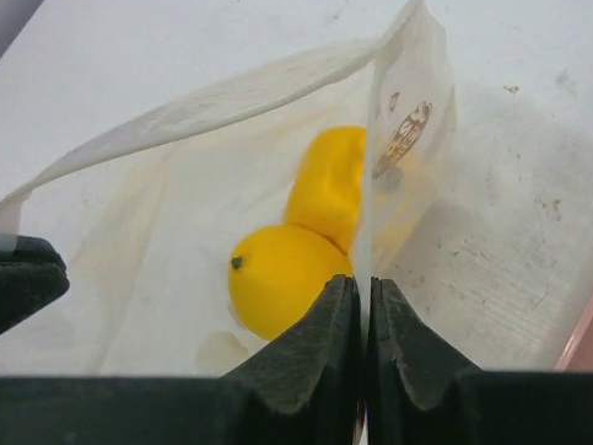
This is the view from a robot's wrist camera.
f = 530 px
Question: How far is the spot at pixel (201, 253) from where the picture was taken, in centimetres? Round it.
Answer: around 43 centimetres

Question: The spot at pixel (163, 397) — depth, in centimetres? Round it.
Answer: around 3 centimetres

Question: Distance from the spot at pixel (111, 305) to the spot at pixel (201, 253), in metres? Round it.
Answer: around 0.08 metres

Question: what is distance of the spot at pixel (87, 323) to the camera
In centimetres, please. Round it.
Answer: around 44 centimetres

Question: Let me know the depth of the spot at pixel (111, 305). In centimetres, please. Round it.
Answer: around 44 centimetres

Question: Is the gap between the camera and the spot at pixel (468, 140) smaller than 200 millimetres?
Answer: no

